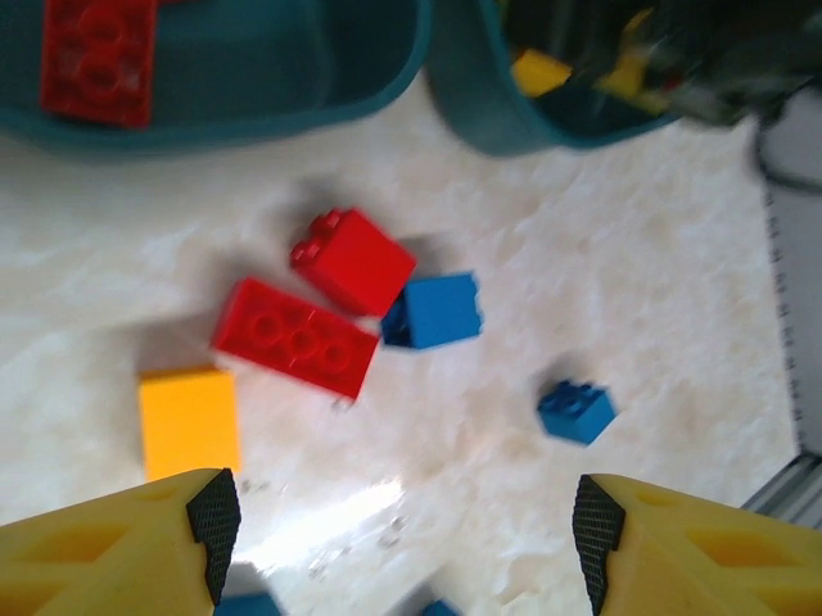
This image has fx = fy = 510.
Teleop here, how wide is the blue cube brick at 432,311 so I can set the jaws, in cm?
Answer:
4.4 cm
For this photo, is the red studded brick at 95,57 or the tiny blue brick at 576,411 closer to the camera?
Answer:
The red studded brick
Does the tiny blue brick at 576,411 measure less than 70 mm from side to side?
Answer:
Yes
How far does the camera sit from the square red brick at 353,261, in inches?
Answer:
8.3 in
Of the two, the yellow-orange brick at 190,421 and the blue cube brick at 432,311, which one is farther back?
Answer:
The blue cube brick
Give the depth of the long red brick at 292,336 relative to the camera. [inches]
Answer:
8.2 in
